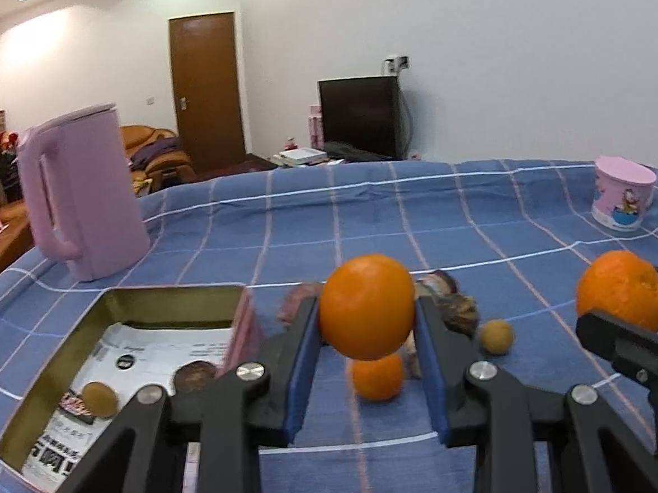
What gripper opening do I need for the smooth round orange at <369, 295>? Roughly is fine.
0.03 m

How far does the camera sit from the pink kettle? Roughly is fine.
0.31 m

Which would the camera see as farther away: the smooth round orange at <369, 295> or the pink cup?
the pink cup

